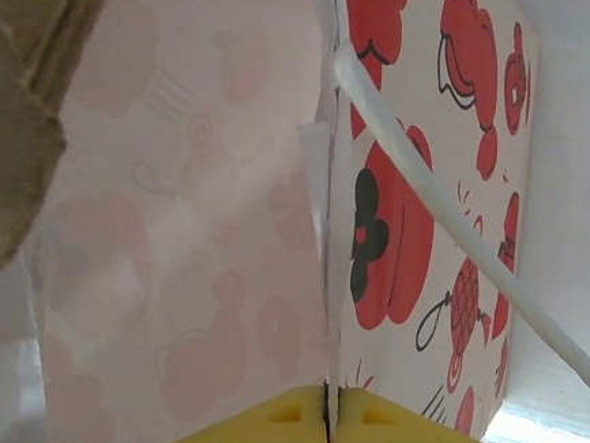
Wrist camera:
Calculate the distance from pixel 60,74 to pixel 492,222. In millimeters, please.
about 201 millimeters
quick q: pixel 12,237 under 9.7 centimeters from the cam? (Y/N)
Y
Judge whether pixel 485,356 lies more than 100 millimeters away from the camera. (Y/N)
Y
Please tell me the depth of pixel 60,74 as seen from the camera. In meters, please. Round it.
about 0.07 meters
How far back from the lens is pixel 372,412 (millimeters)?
about 80 millimeters
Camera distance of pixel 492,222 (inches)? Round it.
about 9 inches
